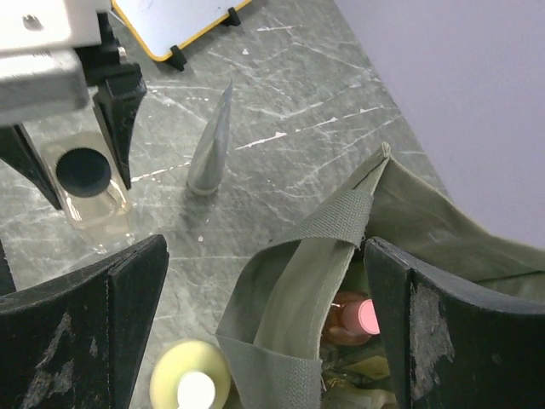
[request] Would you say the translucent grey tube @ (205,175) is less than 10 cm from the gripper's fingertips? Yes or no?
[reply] no
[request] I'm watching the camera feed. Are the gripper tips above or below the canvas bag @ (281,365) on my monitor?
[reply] above
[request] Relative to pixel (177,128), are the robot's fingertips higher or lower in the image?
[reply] lower
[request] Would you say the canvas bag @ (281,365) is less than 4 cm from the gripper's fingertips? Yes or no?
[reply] no
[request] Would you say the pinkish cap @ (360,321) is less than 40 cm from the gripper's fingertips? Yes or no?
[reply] yes
